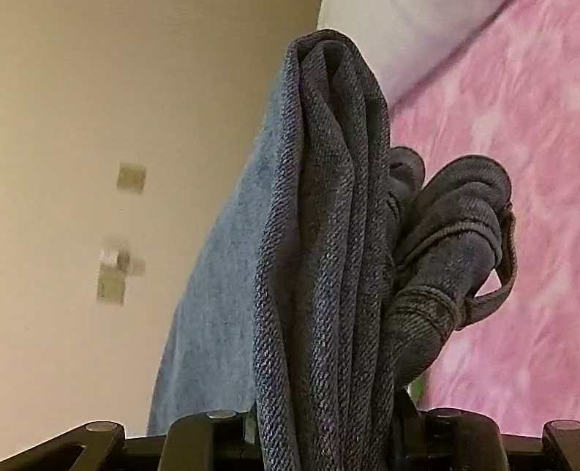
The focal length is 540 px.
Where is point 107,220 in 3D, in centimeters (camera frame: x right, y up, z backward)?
(-60.0, 5.2, -172.0)

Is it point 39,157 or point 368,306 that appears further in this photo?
point 39,157

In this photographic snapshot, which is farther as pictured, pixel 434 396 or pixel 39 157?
pixel 39 157

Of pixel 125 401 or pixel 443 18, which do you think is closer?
pixel 443 18

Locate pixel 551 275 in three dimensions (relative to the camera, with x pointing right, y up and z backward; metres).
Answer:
(0.298, -0.044, -0.573)

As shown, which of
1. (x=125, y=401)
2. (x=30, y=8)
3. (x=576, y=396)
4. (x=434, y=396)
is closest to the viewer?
(x=576, y=396)

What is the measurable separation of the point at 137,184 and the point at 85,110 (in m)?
0.35

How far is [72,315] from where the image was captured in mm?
1596

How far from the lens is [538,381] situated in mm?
554

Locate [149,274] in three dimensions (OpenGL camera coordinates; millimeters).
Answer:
(-450, -122, -1704)

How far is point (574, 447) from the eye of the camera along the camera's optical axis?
7.5 centimetres

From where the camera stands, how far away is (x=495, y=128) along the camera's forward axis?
0.73m

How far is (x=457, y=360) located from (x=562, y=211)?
0.864 feet

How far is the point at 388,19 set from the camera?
849 mm

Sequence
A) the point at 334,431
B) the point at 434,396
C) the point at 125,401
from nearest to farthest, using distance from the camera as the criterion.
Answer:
the point at 334,431, the point at 434,396, the point at 125,401

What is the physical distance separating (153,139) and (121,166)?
0.15 m

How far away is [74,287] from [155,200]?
0.39 metres

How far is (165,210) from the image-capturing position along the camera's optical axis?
178.4cm

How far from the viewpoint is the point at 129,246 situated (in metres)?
1.71

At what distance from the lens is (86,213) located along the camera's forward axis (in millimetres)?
1709

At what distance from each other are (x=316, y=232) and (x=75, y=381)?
1.64m

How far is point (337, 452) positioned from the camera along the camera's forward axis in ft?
0.30
